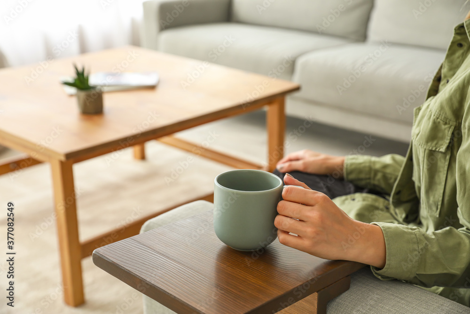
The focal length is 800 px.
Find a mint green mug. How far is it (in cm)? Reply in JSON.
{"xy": [246, 208], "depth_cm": 106.8}
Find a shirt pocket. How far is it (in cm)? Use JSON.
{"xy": [431, 158], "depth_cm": 125.5}
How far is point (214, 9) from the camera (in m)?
3.614
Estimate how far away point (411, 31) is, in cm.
291.4
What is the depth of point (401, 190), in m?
1.389
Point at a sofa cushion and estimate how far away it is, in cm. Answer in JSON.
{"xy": [245, 46], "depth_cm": 302.3}
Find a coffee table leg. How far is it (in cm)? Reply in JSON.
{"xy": [67, 232], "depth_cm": 177.0}
